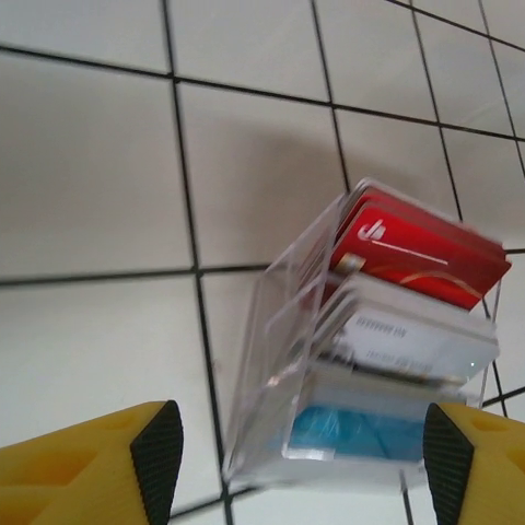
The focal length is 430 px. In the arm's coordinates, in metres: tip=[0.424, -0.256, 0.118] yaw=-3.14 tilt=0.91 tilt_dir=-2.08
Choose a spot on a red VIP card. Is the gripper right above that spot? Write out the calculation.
Red VIP card: at (419, 256)
Spot straight below the gripper: (165, 409)
Offset right in the picture ~ 0.083 m
Offset up in the picture ~ 0.063 m
Picture right, in the arm's axes = (cos(yaw), sin(yaw)) = (cos(-3.14), sin(-3.14)) = (-1.000, -0.002)
Picture up, in the arm's axes = (-sin(yaw), cos(yaw)) = (0.002, -1.000)
Move = offset right * picture right + offset up * picture up = 0.083 * (-1.000, -0.002) + 0.063 * (0.002, -1.000) = (-0.083, -0.063) m
Goal = tip + move = (0.424, -0.256) + (-0.083, -0.063) = (0.341, -0.319) m
Distance to move = sqrt((-0.083)**2 + (-0.063)**2) = 0.104 m
Lined up (within 0.02 m)? 0.104 >= 0.02, so no
